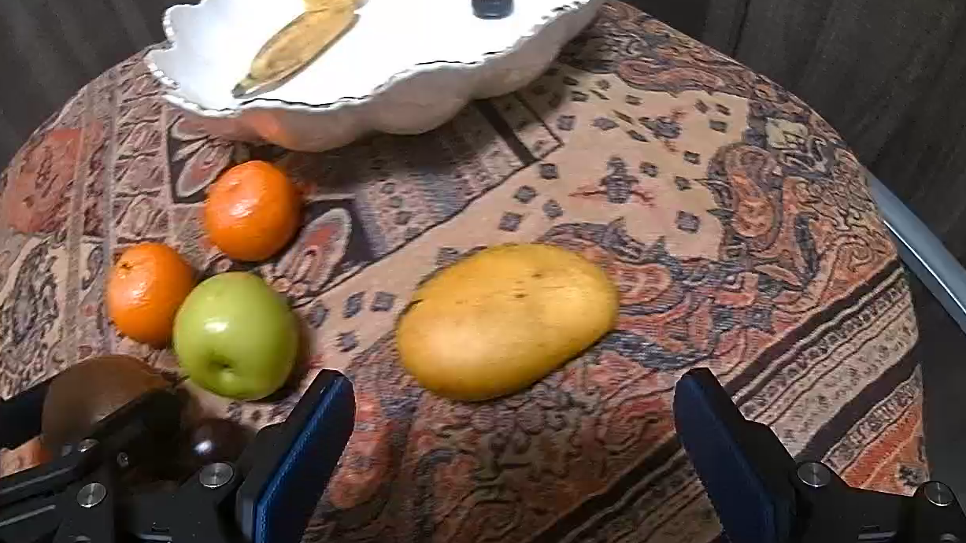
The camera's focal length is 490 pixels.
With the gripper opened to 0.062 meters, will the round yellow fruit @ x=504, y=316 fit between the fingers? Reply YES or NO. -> YES
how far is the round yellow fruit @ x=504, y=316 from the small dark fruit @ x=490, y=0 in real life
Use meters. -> I'd say 0.224 meters.
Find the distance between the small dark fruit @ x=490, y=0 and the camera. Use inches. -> Somewhere near 11.2 inches.
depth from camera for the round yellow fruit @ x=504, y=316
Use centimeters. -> The depth is 15.0 centimeters.
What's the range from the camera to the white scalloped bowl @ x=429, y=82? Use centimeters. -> Around 17.3 centimeters.
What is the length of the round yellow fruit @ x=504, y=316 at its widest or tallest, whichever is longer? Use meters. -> Roughly 0.071 meters at its longest.
